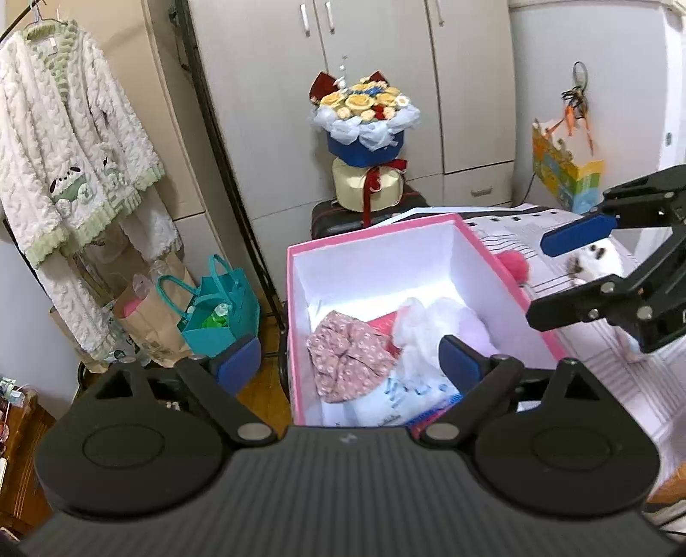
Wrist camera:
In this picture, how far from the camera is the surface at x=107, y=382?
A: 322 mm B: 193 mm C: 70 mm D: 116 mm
C
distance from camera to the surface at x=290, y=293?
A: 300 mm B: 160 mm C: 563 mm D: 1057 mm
A
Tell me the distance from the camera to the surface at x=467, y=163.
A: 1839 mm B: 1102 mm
B
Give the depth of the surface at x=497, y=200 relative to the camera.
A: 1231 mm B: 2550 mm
A
